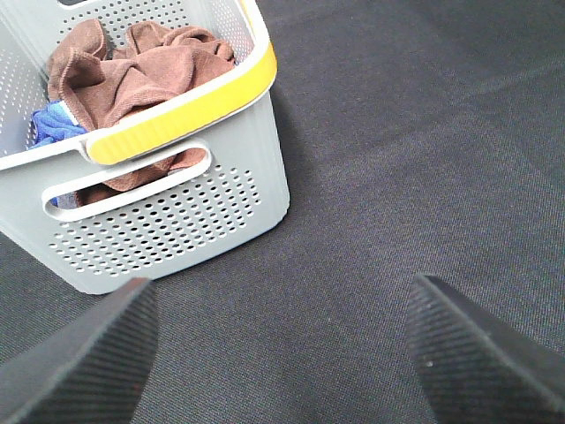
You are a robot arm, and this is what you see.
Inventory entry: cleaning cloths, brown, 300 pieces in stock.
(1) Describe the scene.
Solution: A grey perforated plastic basket with a yellow strip on its rim sits on a dark fabric surface. It holds crumpled brown cloth and a bit of blue cloth. Two blurry dark shapes, likely the gripper's fingers, show at the bottom edge.
(2) How far is the grey perforated basket at (177, 222) to the blue cloth at (53, 124)? Measure in centimetres. Just the number.
Solution: 21.4
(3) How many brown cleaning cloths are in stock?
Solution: There are 300 pieces in stock.
(4) Could you estimate how far the blue cloth at (53, 124) is from the camera? Measure in centimetres. Just the number.
Solution: 47.3
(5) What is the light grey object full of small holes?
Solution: A plastic basket
(6) Need to know if the point at (276, 94) is further from the camera than the grey perforated basket at (177, 222).
Solution: Yes
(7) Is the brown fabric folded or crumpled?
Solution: The brown fabric is crumpled.
(8) Length of the straight line joining the point at (239, 216) and the point at (276, 94)? Measure in centimetres. Just the number.
Solution: 23.6
